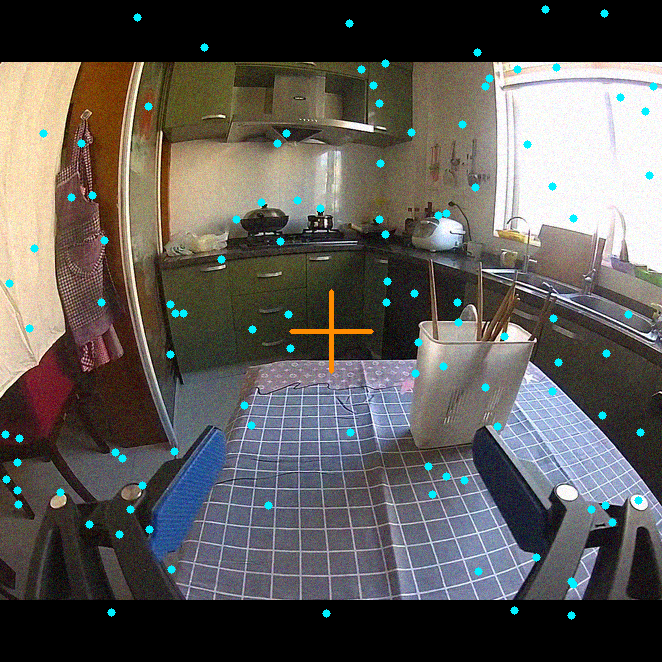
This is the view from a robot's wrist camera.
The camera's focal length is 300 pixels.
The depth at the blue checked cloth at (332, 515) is 27 cm.
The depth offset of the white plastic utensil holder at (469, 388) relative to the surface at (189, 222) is -155 cm.
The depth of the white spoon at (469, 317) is 35 cm.
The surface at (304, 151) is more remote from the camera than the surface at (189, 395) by 36 cm.
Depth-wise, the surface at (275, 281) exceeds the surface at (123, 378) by 68 cm.
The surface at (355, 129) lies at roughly 163 cm from the camera.
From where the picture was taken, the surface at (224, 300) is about 167 cm away.
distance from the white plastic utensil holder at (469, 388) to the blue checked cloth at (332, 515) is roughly 21 cm
